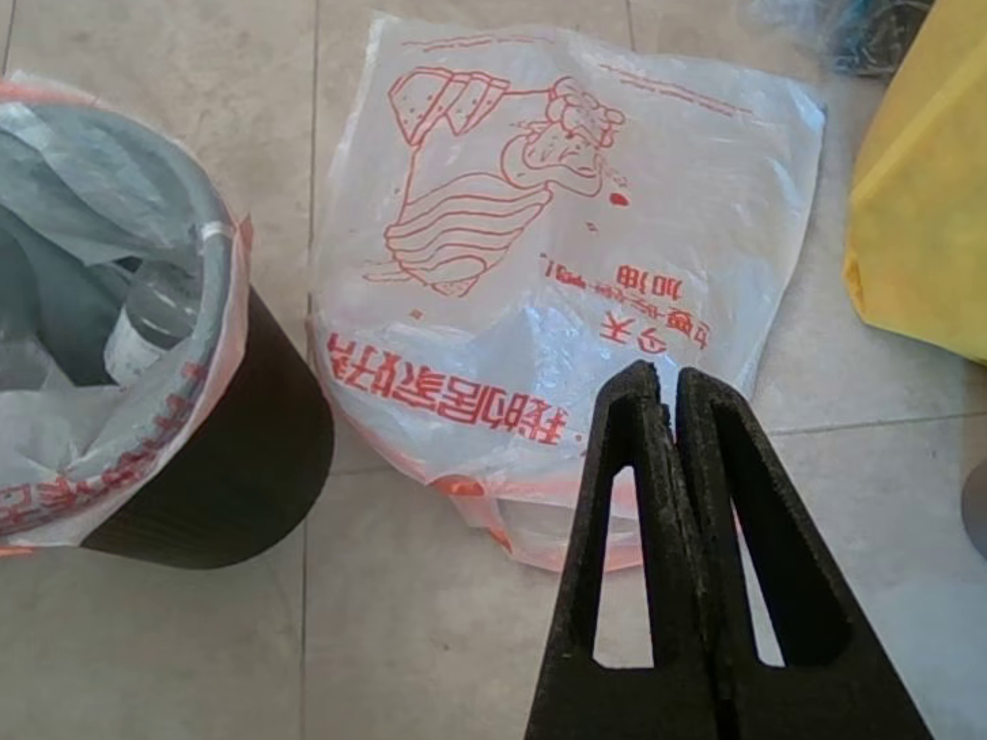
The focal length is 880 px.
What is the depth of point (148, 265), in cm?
53.7
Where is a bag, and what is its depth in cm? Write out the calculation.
Pixel: (573, 180)
Edge pixels: (317, 235), (761, 347)
Span in pixels = √((761 - 317)² + (347 - 235)²) = 458 px
Physical span ≈ 35.5 cm
Distance = focal length × physical span / span in pixels = 880 × 35.5 / 458 = 68.2 cm
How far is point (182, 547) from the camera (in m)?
0.560
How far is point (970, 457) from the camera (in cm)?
66.0
